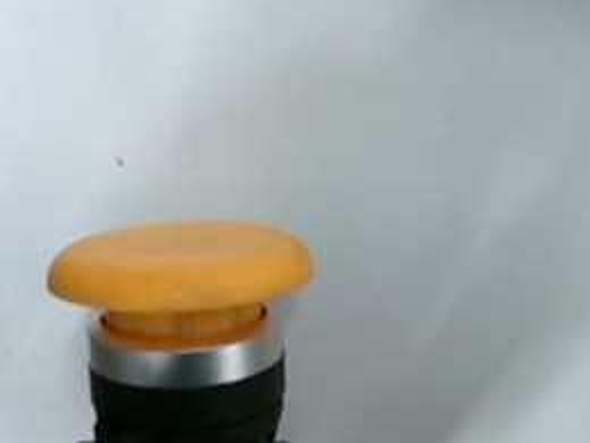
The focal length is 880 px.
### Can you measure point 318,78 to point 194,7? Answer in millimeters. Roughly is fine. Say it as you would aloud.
Thirty millimetres.

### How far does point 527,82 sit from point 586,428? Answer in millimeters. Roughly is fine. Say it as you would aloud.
Eighty-eight millimetres.

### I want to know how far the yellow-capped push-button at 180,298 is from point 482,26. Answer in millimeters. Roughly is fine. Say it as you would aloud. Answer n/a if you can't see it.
One hundred two millimetres.

